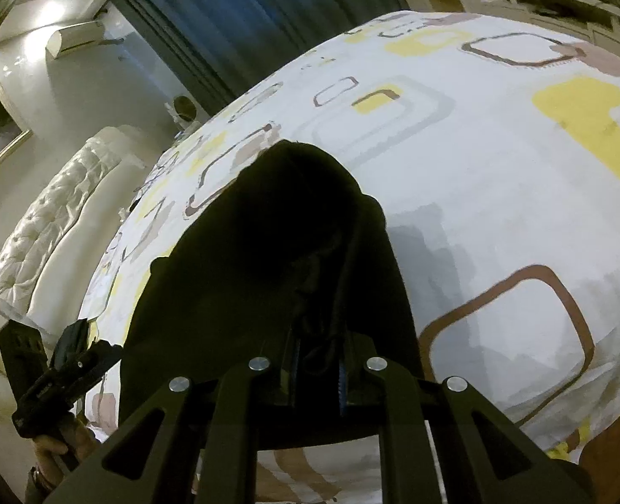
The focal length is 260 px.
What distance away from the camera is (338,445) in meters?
0.13

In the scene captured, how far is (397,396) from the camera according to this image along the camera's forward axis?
2.36 inches

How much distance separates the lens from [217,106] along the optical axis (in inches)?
104.61

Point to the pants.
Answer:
(277, 246)

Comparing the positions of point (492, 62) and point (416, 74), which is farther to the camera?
point (416, 74)

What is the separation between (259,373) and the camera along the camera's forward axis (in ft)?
0.24

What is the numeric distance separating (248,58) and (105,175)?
2090mm

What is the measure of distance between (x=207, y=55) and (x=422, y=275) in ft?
10.67

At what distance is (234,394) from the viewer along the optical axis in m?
0.06

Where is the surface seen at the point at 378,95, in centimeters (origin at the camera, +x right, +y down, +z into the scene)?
(11.4, -26.7, 37.1)

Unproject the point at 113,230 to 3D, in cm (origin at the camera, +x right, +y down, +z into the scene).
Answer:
(-104.8, -11.0, 108.4)

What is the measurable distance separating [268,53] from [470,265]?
10.185ft

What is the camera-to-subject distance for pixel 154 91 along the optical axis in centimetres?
220.1

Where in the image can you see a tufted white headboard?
(44,228)

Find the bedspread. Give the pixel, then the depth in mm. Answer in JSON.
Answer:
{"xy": [508, 187], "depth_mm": 160}

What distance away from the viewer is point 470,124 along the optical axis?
0.719 ft

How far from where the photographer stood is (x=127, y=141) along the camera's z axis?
54.57 inches

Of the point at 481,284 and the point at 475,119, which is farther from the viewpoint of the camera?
the point at 475,119

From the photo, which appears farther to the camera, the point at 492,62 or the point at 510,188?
the point at 492,62

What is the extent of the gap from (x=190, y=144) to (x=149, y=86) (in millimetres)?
2051
